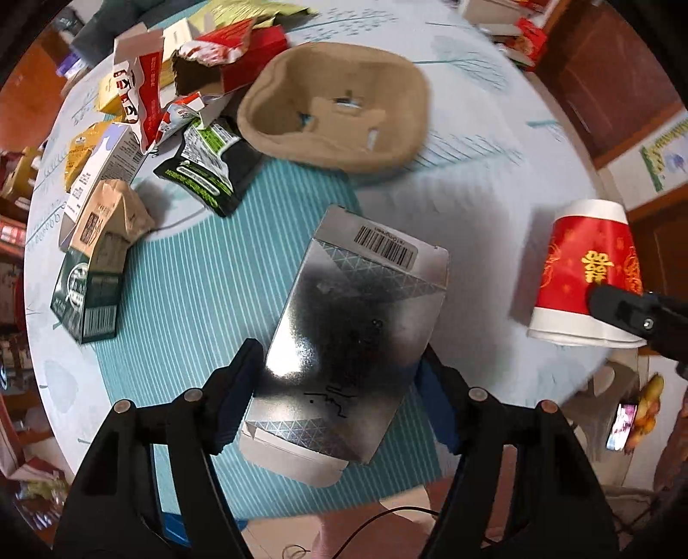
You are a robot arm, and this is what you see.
[request] Has the surface at (274, 222) got more than 100 millimeters of space between it and the camera? Yes or no?
[reply] Yes
[request] What's the depth to the surface at (496, 114)?
[reply] 160 millimeters
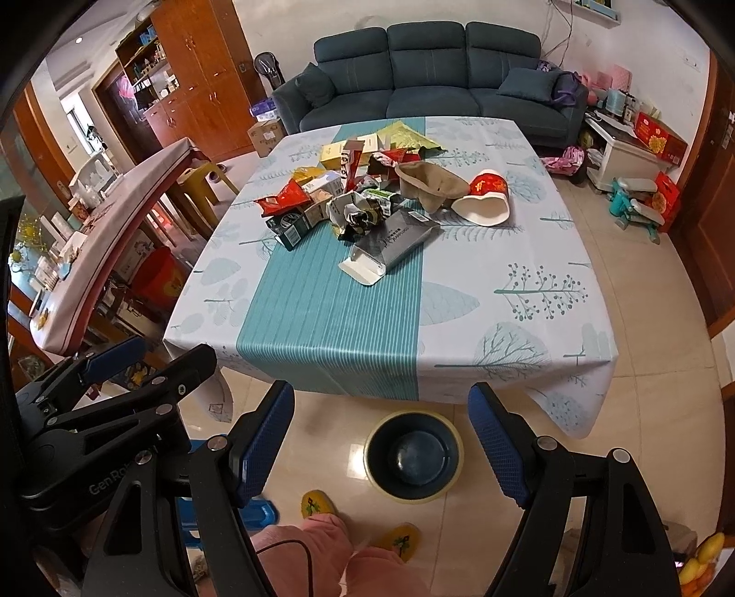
[request] Has the surface at (446, 316) got more than 200 millimeters of space between it and the camera? Yes or no?
[reply] Yes
[request] What's the depth to the surface at (215, 204)?
[reply] 1745 millimeters
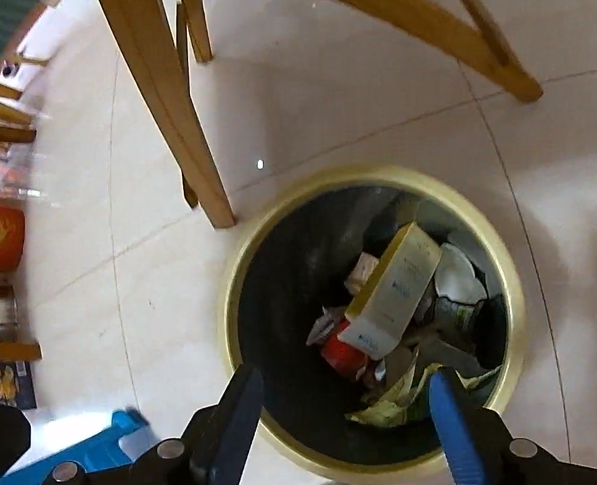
[request] Has the surface at (123, 415) got more than 2000 millimeters of space between it and the camera? Yes or no?
[reply] No
[request] What's the depth to the surface at (593, 345)?
[reply] 358 millimeters
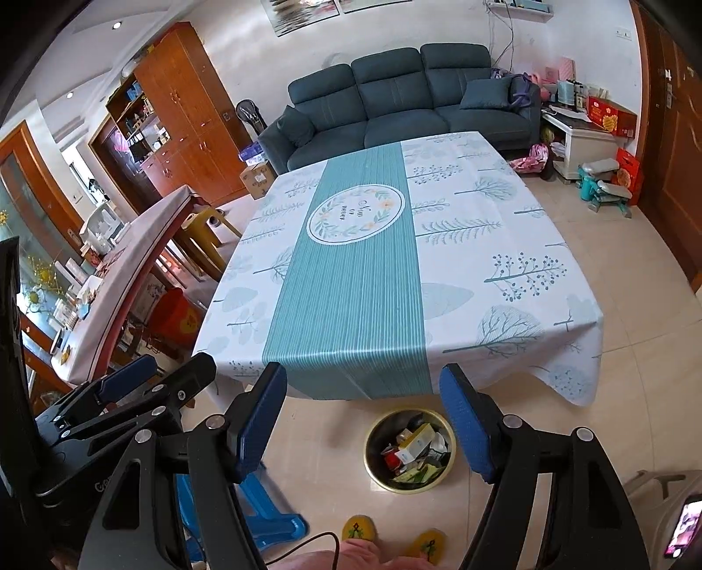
[request] Has the surface at (447, 321) got more than 100 millimeters of space between it and the camera? Yes or no?
[reply] Yes
[request] What's the depth to the surface at (211, 199)?
[reply] 2521 millimeters
